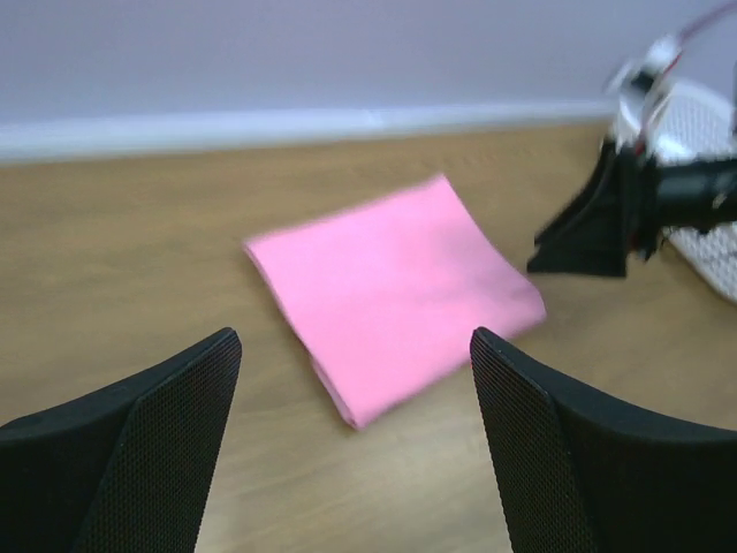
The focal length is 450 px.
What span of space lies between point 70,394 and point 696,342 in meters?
0.635

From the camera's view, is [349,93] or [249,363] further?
[349,93]

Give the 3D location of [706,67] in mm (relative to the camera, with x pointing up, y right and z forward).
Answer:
(352, 547, 730)

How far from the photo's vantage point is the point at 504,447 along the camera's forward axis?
0.116 metres

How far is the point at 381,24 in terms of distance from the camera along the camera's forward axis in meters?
0.517

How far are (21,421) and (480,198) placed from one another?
530mm

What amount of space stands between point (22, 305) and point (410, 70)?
501mm

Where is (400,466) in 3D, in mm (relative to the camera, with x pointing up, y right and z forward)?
(-149, 23, 367)

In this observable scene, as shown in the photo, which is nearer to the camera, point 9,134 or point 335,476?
point 335,476

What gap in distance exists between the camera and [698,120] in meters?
0.715

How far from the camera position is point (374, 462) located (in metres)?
0.363

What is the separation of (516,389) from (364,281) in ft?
1.125

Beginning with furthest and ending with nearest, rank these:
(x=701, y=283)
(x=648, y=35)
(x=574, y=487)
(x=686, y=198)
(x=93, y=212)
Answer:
(x=648, y=35)
(x=701, y=283)
(x=93, y=212)
(x=686, y=198)
(x=574, y=487)

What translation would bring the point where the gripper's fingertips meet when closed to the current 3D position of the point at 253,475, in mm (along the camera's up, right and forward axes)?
(-128, -83, 186)

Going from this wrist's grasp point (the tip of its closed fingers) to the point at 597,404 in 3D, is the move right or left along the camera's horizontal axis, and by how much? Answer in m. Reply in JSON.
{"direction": "right", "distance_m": 0.048}

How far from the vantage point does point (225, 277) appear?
412 mm

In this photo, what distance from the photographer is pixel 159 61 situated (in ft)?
1.520

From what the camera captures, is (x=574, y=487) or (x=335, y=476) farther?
(x=335, y=476)

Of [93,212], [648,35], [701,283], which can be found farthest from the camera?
[648,35]

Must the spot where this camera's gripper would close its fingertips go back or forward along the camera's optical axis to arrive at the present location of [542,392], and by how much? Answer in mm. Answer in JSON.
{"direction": "back", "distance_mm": 58}

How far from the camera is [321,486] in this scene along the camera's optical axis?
1.128 feet

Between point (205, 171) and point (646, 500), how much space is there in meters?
0.482

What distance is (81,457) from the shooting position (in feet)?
0.230

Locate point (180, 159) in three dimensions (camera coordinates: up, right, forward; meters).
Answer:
(0.128, -0.200, 0.466)

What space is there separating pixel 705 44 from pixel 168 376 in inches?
37.19

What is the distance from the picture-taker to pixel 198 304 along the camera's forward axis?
0.392m

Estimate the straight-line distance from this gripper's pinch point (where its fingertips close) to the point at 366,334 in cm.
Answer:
26.9
